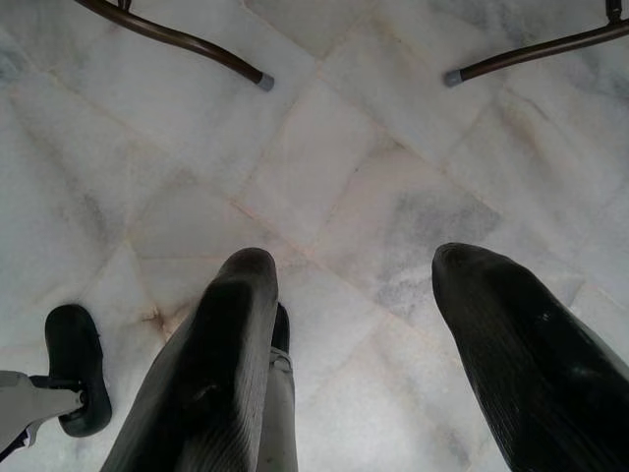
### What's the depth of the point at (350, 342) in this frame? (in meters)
Approx. 0.646 meters

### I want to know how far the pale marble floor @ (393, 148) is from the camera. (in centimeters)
Approx. 68.3 centimeters

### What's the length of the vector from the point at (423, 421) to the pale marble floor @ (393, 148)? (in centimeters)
Approx. 45.6 centimeters

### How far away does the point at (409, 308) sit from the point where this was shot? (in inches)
Approx. 25.9 inches

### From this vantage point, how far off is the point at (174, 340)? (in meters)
Approx. 0.070 meters

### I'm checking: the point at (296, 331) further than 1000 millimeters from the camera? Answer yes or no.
No

